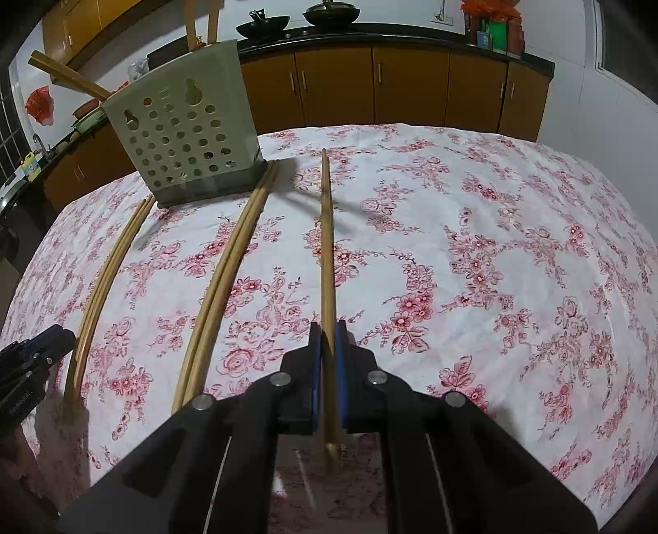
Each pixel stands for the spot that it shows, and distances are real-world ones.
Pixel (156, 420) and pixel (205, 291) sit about 0.095 meters from each other.
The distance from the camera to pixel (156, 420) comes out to 0.103 meters.
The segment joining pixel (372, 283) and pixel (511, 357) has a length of 0.097 meters.
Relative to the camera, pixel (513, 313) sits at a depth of 0.123 meters.
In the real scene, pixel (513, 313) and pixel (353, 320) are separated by 0.102 meters, point to point.
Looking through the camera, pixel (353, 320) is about 0.136 meters away.
